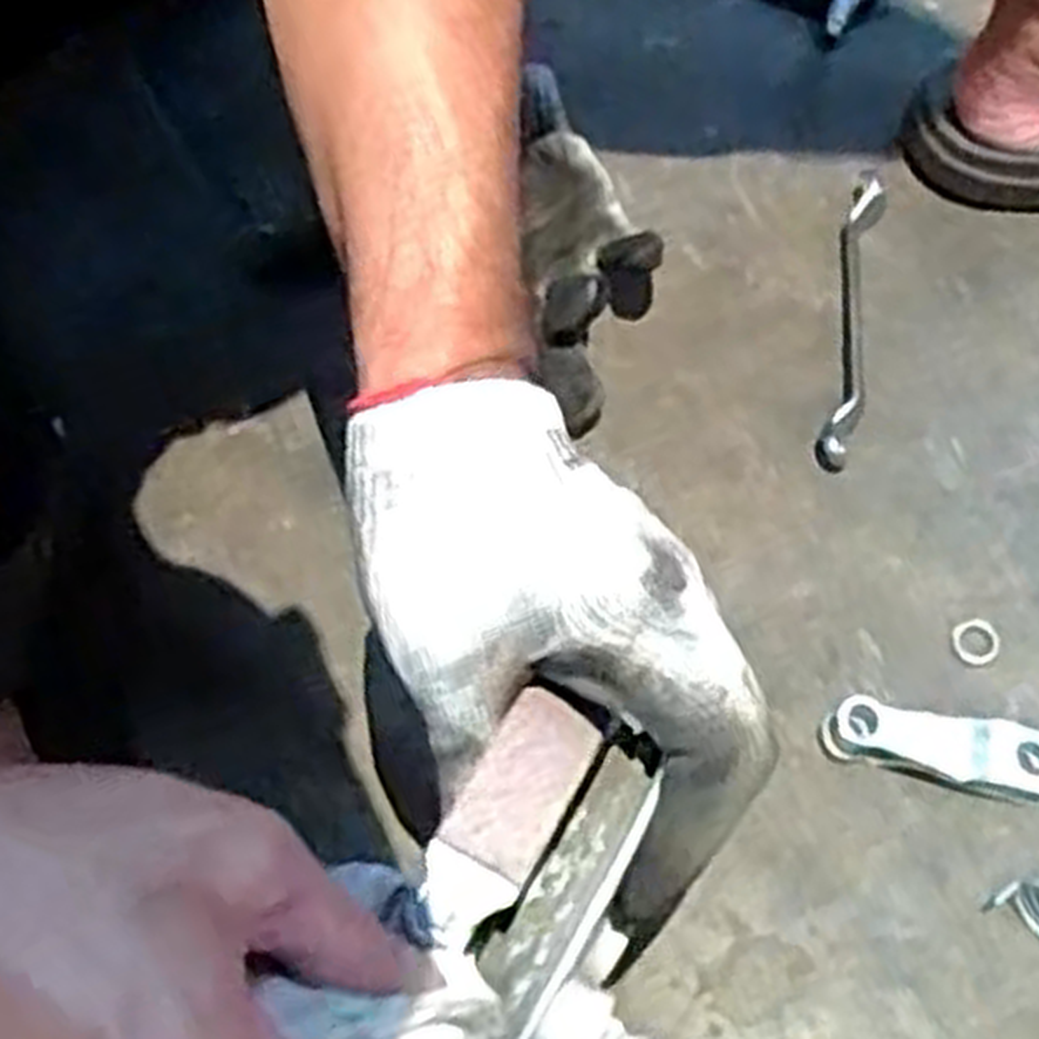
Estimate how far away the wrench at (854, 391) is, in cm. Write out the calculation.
Opposite edges: (869, 171), (833, 472)
Real size parallel to the image plane ≈ 13.6 cm
Size in pixels = sqrt((869 - 833)^2 + (472 - 171)^2) = 303 px
Focal length ≈ 1350 px
Distance = focal length * real size / size in pixels = 1350 * 13.6 / 303 = 60.6 cm
